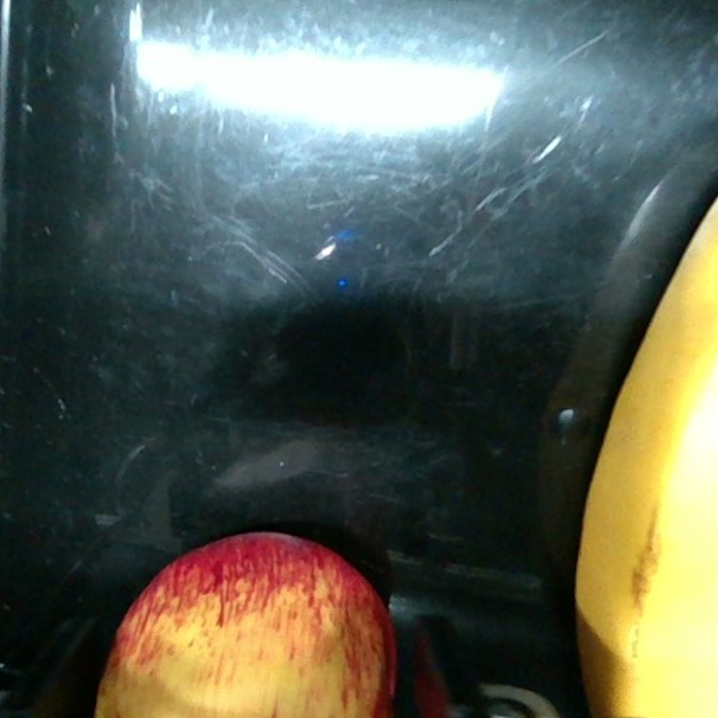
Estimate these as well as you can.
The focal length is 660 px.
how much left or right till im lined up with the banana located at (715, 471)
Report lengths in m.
Roughly 0.09 meters right for the banana located at (715, 471).
